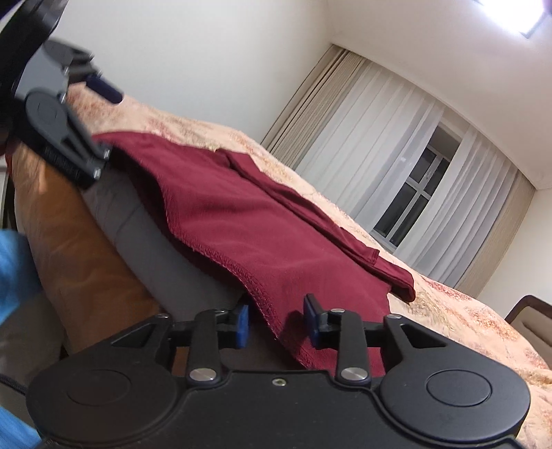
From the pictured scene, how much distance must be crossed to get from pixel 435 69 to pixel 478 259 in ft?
7.09

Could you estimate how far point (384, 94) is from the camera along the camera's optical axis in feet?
8.35

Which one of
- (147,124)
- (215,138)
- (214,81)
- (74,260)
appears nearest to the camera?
(74,260)

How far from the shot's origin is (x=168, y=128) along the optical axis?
413 mm

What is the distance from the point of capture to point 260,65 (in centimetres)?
199.1

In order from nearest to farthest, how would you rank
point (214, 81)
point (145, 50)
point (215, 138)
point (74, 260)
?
1. point (74, 260)
2. point (215, 138)
3. point (145, 50)
4. point (214, 81)

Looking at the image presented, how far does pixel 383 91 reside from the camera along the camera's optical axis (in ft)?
8.33

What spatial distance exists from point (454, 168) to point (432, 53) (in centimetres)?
131.9

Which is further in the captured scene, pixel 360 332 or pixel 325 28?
pixel 325 28

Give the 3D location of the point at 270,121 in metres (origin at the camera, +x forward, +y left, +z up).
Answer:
(2.803, 0.113, 1.365)

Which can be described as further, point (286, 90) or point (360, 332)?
point (286, 90)

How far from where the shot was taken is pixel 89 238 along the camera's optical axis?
203 mm

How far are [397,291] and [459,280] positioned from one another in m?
2.73

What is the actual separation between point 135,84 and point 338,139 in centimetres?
222.6

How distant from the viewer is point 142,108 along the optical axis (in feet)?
1.55

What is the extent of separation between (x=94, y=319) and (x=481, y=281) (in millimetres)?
3276

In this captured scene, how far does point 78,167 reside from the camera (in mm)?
133

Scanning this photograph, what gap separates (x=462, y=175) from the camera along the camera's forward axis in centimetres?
234.9

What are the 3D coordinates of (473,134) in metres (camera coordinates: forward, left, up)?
(2.246, -2.294, 1.224)

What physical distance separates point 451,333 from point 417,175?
3372mm

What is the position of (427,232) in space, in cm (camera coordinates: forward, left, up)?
(253.5, -163.2, 6.4)

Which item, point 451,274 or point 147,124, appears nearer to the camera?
point 147,124

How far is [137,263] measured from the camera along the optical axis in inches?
7.38
